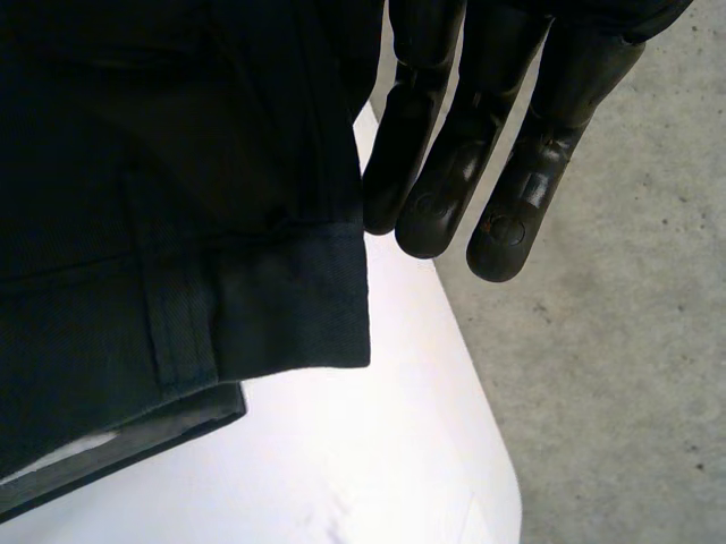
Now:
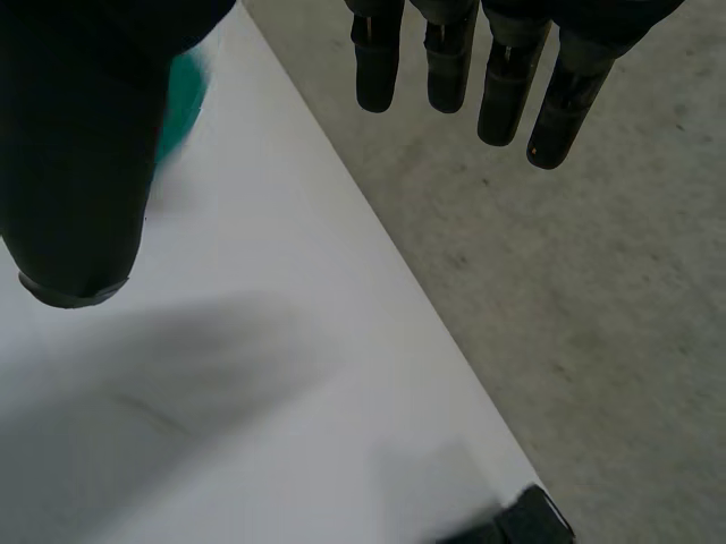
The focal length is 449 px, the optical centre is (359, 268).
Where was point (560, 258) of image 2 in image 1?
[573, 185]
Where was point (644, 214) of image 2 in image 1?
[685, 147]
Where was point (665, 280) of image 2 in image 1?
[685, 228]
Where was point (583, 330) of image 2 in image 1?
[578, 270]
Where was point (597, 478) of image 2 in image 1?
[553, 424]
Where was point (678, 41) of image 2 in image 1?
out of view
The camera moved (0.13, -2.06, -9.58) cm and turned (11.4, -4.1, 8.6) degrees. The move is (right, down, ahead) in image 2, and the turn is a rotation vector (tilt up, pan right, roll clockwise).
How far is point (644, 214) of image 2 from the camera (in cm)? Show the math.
In image 1: (685, 147)
Lens distortion: small
Without the rotation = (685, 147) rotated by (-11.4, 4.1, -8.6) degrees = (705, 185)
Parallax in x = 705 - 644 = 61 px
Pixels from centre = 705 - 359 = 346 px
Depth = (focal length * move right - pixels from centre * move ahead) / parallax = (449 * 0.13 - 346 * (-9.58)) / 61 = (58.37 - (-3314.68)) / 61 = 3373.05 / 61 = 55.3 cm
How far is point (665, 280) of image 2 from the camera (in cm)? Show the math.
In image 1: (685, 228)
Lens distortion: small
Without the rotation = (685, 228) rotated by (-11.4, 4.1, -8.6) degrees = (730, 264)
Parallax in x = 730 - 665 = 65 px
Pixels from centre = 730 - 359 = 371 px
Depth = (focal length * move right - pixels from centre * move ahead) / parallax = (449 * 0.13 - 371 * (-9.58)) / 65 = (58.37 - (-3554.18)) / 65 = 3612.55 / 65 = 55.6 cm
